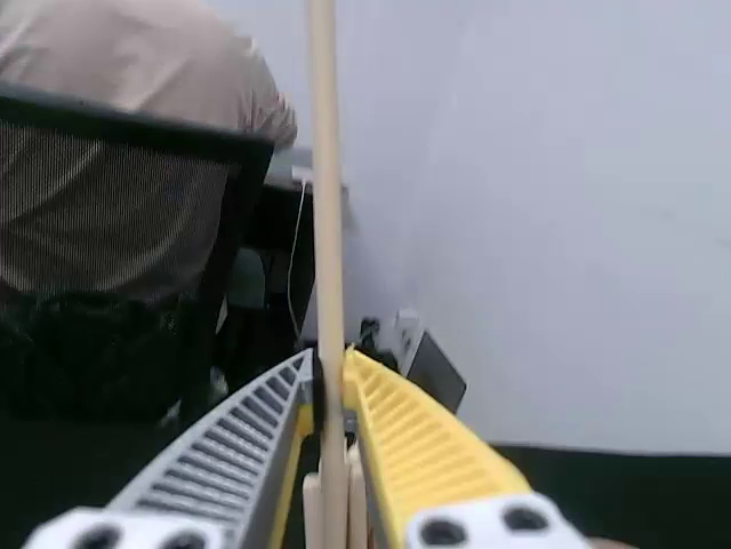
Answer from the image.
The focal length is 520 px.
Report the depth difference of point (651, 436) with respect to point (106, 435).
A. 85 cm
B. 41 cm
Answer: B. 41 cm
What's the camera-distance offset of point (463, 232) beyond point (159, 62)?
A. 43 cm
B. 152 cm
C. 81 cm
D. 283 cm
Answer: C. 81 cm
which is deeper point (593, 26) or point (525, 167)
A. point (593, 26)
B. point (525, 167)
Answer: B. point (525, 167)
